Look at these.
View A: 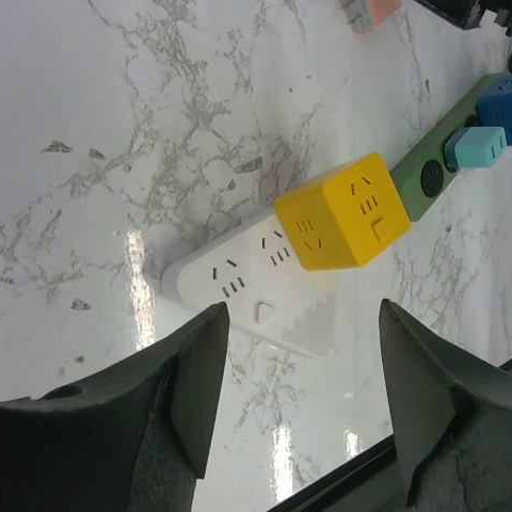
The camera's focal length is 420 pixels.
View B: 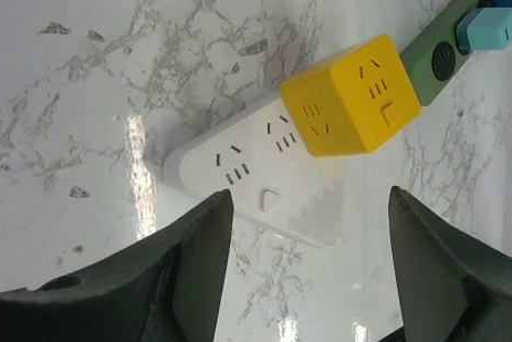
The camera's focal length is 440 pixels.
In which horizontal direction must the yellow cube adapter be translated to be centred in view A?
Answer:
left
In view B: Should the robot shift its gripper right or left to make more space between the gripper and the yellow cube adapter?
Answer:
left
